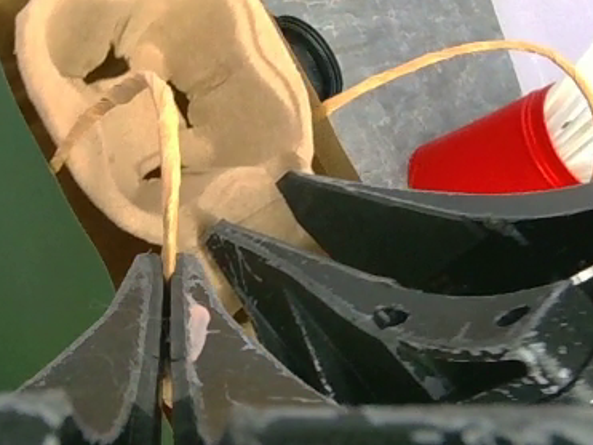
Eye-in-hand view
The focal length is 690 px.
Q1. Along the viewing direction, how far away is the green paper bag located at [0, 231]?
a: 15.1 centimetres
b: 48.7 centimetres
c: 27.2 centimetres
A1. c

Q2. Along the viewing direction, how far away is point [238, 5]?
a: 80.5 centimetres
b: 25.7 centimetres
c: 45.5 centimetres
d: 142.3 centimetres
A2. b

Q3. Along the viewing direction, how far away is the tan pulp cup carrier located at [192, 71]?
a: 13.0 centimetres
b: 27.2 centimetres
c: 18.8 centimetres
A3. b

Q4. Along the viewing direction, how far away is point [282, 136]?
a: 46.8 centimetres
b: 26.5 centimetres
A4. b

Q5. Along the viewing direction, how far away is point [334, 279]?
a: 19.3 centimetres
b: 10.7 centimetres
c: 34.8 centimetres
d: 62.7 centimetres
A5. a

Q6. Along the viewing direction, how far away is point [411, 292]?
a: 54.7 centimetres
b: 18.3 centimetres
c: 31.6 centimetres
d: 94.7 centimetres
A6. b

